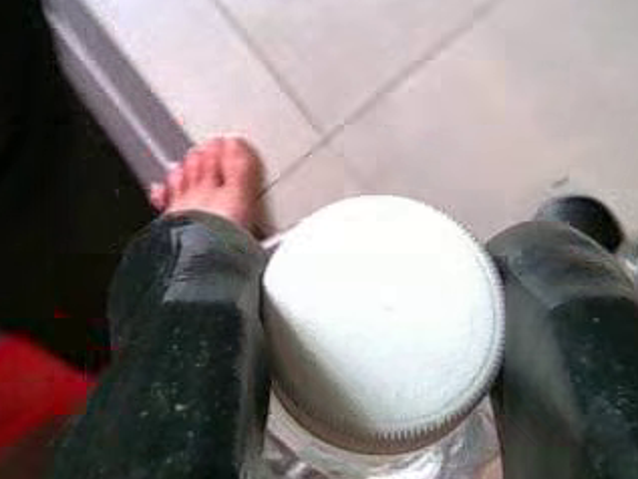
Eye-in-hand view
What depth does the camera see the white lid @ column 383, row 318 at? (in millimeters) 86 mm
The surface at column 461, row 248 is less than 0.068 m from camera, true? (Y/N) N
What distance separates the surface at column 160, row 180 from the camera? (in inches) 28 in
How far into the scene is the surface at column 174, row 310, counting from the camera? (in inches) 3 in
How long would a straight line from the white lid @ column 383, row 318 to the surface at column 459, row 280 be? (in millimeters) 9 mm
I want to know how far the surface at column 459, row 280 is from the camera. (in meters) 0.09 m
